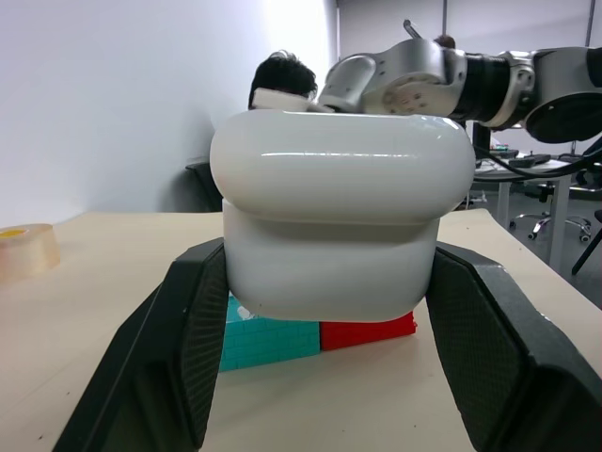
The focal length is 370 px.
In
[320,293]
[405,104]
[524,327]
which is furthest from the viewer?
[405,104]

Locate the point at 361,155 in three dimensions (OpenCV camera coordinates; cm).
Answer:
(1.3, -1.4, 7.2)

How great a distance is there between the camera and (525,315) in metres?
0.063

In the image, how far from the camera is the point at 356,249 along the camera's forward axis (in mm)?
83

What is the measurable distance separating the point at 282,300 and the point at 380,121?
0.046m

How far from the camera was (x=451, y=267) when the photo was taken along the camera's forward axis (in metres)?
0.082

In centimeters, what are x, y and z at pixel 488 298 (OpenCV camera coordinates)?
(3.5, 1.3, 6.7)

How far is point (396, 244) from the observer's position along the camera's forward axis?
0.272 ft

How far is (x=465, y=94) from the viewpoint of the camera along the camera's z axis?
0.298 metres

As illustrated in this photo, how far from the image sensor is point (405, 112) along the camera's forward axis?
0.311m

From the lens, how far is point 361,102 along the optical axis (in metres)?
0.306

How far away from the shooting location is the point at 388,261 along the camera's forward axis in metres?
0.083

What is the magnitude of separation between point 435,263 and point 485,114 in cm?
27.6

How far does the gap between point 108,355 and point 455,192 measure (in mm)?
71

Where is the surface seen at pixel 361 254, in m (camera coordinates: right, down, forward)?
(0.014, 0.006, 0.083)

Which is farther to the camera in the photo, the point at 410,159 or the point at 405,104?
the point at 405,104

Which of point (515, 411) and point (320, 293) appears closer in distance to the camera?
point (515, 411)

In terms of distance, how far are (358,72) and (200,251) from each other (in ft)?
0.873

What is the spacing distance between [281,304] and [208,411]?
0.027 m

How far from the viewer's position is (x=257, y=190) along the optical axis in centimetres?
7.3

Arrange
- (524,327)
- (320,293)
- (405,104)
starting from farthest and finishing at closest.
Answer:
(405,104) → (320,293) → (524,327)

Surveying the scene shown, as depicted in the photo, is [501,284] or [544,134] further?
[544,134]

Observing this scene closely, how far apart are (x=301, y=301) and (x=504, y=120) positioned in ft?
1.007
